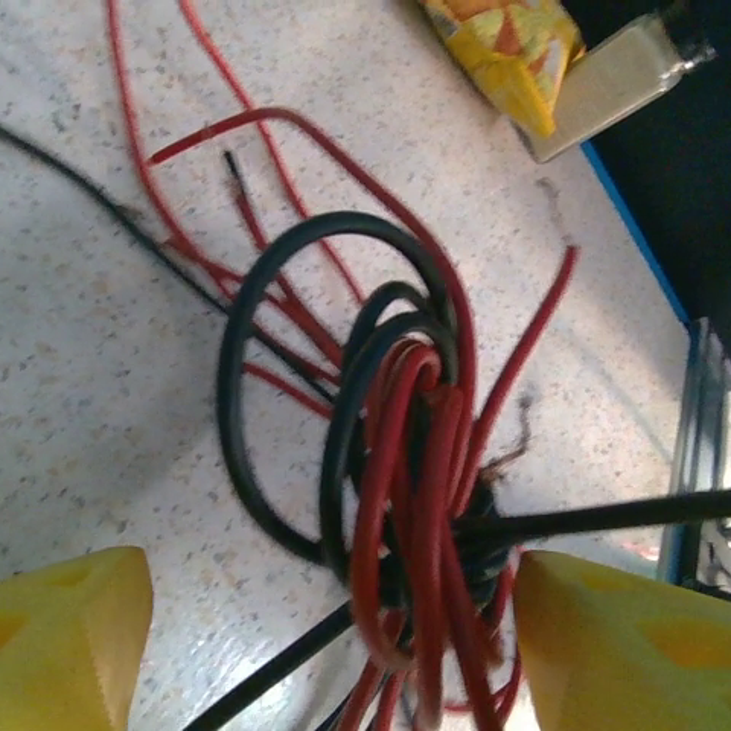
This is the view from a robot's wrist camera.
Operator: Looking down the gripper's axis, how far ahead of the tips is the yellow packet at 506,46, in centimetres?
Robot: Approx. 29.9 cm.
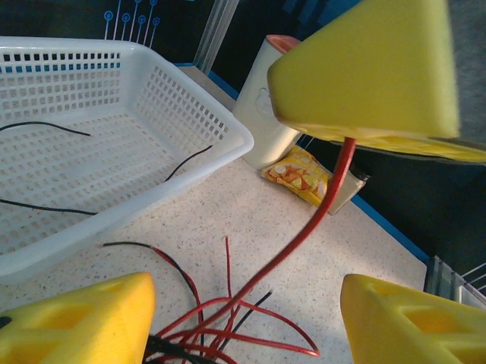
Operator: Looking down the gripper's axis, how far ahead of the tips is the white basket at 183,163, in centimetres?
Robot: Approx. 34.3 cm.
